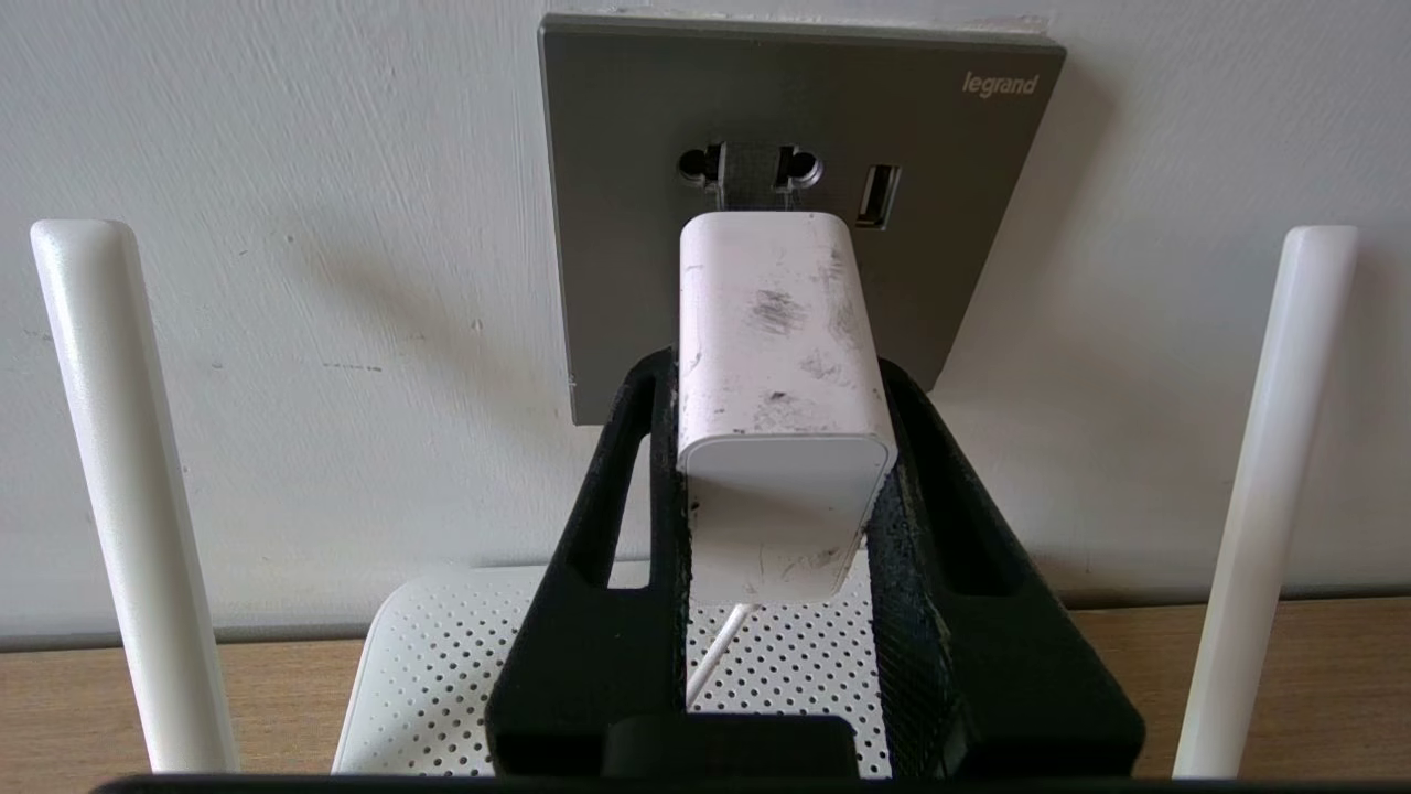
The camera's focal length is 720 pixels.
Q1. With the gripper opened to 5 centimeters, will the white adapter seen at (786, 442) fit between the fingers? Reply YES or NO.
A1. YES

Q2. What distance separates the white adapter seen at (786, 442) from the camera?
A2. 9.6 centimeters

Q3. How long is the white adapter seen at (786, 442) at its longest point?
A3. 6.7 centimeters

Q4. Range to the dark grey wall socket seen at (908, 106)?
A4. 12.3 centimeters

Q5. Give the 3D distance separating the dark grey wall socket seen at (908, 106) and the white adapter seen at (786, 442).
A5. 6.7 centimeters

